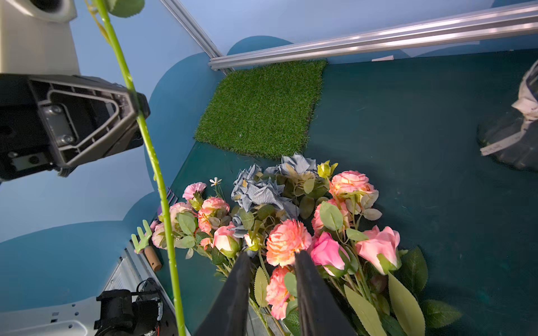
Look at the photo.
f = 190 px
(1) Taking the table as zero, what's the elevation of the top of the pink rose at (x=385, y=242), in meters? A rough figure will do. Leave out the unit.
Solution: 0.05
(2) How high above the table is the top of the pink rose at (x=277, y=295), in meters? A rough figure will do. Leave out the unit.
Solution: 0.10
